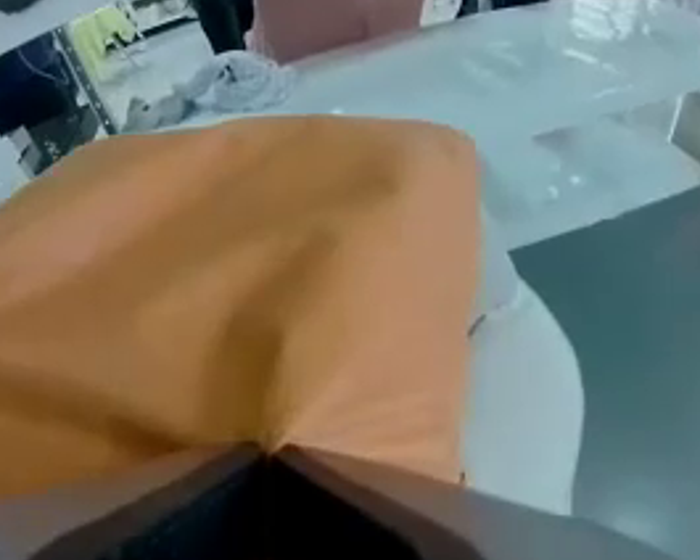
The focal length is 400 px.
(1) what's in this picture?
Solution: A wrist camera view of a gripper at an orange piece of fabric, with a glossy white surface and some clutter behind it.
(2) How far away does the white table at <553, 72> sit from the point where this was shot?
Solution: about 82.7 cm
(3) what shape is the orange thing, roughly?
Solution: It's roughly rectangular with rounded corners.
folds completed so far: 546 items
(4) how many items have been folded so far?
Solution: 546 items have been folded so far.
(5) Need depth of the point at <542, 355> from the camera.
Solution: about 47.7 cm
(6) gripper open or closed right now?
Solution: closed, or very nearly
